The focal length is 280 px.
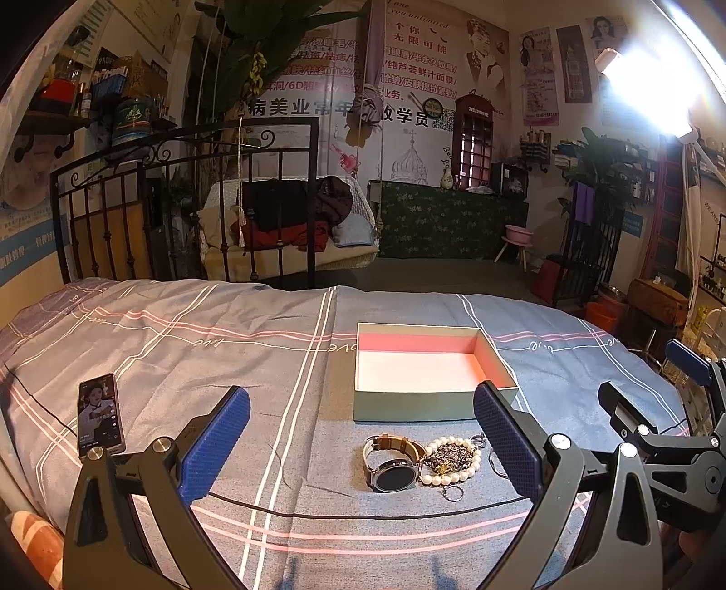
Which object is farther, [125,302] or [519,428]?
[125,302]

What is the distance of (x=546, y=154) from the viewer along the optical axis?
2323mm

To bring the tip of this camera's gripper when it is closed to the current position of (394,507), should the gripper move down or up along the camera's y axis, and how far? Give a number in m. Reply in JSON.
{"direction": "down", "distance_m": 0.146}

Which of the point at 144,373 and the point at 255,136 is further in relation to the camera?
the point at 255,136

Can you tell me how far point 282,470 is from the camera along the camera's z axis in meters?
0.23

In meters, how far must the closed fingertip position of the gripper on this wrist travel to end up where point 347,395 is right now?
0.23

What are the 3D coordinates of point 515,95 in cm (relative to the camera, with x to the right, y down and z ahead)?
(202.6, -279.2, 246.5)

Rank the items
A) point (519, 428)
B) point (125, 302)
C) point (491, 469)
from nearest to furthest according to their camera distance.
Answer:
point (519, 428), point (491, 469), point (125, 302)

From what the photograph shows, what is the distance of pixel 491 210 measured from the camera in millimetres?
2743

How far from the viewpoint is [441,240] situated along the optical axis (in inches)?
107.23

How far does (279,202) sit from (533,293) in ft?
6.97

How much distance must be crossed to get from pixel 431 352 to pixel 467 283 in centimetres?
198.5

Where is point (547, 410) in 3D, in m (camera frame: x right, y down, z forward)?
(0.260, 0.147, 0.309)

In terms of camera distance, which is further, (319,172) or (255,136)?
(319,172)

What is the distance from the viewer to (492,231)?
2815 millimetres

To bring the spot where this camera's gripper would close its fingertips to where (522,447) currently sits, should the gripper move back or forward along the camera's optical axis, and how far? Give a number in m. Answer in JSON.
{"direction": "back", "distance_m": 0.066}

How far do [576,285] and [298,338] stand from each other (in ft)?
7.69

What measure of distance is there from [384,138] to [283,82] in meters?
1.22

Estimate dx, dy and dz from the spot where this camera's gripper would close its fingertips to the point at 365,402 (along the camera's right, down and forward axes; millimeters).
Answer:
(4, 70, 162)

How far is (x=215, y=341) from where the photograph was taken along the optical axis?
44.3 centimetres

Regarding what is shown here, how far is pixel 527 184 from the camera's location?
281.4 cm

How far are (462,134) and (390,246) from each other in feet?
5.52

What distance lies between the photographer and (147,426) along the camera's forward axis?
9.54 inches

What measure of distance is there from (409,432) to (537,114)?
381.9 centimetres

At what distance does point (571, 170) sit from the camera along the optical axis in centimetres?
200.1

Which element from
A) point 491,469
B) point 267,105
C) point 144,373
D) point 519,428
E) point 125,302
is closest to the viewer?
point 519,428

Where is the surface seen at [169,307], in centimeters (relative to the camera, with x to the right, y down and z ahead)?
(-43.1, 0.3, 51.6)
